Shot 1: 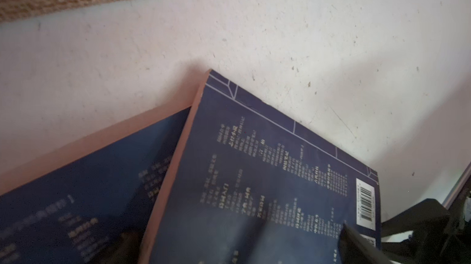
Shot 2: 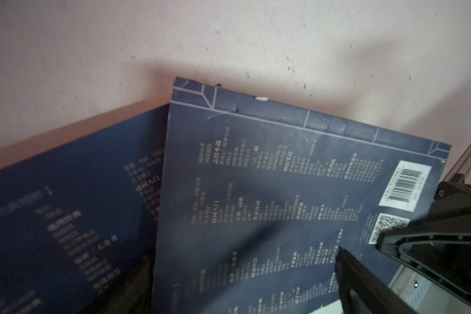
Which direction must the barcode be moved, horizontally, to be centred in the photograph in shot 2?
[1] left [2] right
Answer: 1
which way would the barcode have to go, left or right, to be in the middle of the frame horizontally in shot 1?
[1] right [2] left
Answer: 2
